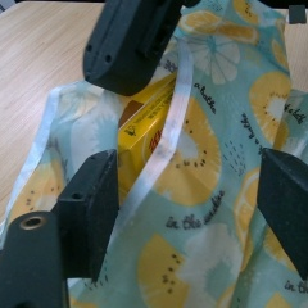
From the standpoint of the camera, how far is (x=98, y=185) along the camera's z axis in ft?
0.251

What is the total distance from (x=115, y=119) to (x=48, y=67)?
0.306 meters

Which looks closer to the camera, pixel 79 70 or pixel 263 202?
pixel 263 202

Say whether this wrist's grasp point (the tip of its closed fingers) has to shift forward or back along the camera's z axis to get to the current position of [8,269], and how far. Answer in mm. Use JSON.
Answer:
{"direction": "back", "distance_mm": 62}

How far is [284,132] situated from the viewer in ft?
0.698

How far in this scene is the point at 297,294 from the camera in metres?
0.156

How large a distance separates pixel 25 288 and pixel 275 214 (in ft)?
0.231

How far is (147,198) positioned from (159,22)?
6.6cm

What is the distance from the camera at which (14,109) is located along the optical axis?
335mm

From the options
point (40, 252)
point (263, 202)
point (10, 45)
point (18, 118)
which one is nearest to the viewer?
point (40, 252)

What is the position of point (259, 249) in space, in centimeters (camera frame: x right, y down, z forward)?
(6.6, 6.0, 17.2)

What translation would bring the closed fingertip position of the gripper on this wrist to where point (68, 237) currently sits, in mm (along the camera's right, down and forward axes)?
(-33, 13, -44)

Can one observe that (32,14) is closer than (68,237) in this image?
No

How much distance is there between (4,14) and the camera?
0.540 meters

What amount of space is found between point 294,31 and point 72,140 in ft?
1.072

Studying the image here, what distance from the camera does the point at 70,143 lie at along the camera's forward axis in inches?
5.20

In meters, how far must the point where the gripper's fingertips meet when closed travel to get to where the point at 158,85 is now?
0.041

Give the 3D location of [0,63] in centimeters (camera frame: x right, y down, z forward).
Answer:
(-22.7, -13.4, 41.6)

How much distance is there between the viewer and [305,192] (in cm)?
7.0

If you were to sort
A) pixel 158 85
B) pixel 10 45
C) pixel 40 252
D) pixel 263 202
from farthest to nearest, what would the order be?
pixel 10 45
pixel 158 85
pixel 263 202
pixel 40 252

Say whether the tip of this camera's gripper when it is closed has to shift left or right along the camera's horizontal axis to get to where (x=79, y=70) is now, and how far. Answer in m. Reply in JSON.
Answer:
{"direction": "left", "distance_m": 0.110}

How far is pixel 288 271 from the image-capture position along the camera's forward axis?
0.162 m

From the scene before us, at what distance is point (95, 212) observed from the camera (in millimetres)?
73

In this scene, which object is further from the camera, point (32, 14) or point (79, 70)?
point (32, 14)

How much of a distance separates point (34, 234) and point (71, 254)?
14 mm

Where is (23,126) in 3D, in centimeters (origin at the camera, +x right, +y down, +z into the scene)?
(-14.5, -3.1, 31.3)
